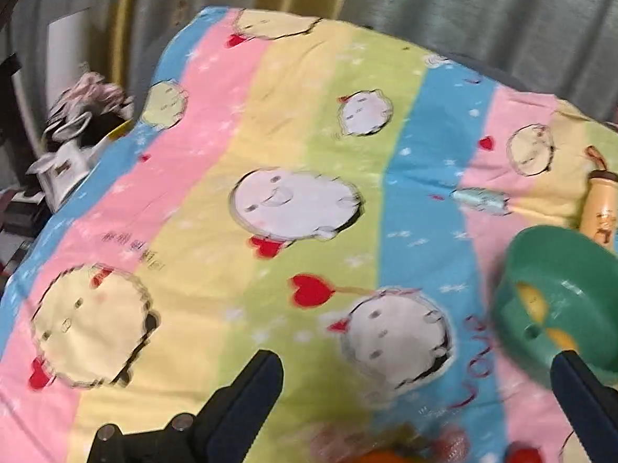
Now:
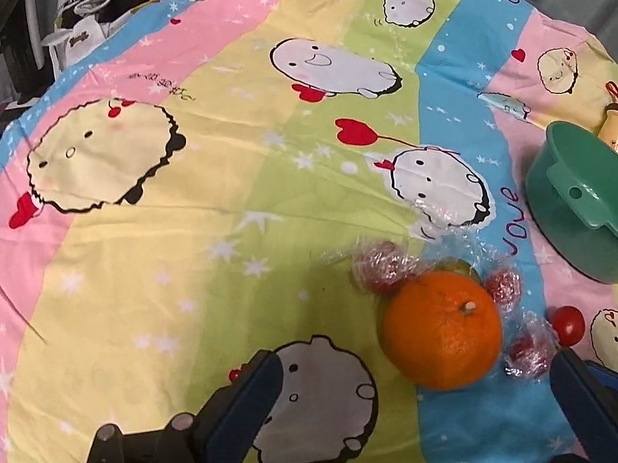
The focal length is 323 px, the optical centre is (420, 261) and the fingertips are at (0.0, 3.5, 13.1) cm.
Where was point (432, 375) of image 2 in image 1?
out of view
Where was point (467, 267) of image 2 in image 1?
[411, 436]
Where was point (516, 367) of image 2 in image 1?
out of view
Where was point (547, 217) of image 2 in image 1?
[512, 348]
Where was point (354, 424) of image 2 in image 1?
out of view
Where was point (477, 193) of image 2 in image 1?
[436, 335]
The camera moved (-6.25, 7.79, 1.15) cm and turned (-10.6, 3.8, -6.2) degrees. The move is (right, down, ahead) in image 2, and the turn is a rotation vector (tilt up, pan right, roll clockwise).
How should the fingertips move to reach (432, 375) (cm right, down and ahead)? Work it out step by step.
Match in image 1: out of view, so can't triangulate
Estimated depth ≈ 14.5 cm
Right of the camera ≈ 0.5 cm
Down from the camera ≈ 5.4 cm
Offset = (right, down, depth) - fingertips = (0.5, 5.4, 14.5) - (0.0, 3.5, 13.1) = (0.5, 1.9, 1.4) cm
Between the fingers? no
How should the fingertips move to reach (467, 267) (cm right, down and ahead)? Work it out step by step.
Match in image 1: (411, 436)
Lens distortion: too large to triangulate
Estimated depth ≈ 21.9 cm
Right of the camera = (x - centre x) × depth / focal length = (467 - 420) × 21.9 / 323 = 3.2 cm
Down from the camera = (y - centre y) × depth / focal length = (267 - 261) × 21.9 / 323 = 0.4 cm
Offset = (right, down, depth) - fingertips = (3.2, 0.4, 21.9) - (0.0, 3.5, 13.1) = (3.2, -3.1, 8.8) cm
Between the fingers? no
